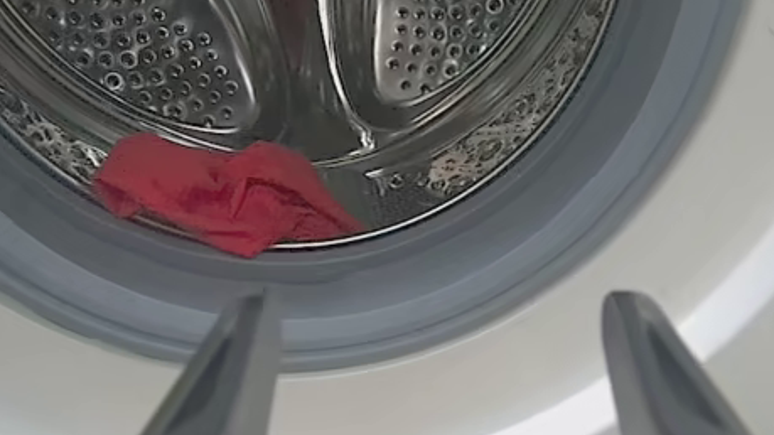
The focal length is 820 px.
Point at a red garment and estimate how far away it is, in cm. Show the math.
Position in the image: (248, 201)
Edge pixels: (93, 188), (338, 205)
Size in the image = √((338 - 93)² + (205 - 188)²) = 246 px
Physical size ≈ 11.0 cm
Distance from the camera = focal length · physical size / size in the image = 820 · 11.0 / 246 = 36.7 cm
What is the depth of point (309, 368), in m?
0.33
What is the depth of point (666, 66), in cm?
29.2
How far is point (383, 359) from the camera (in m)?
0.34
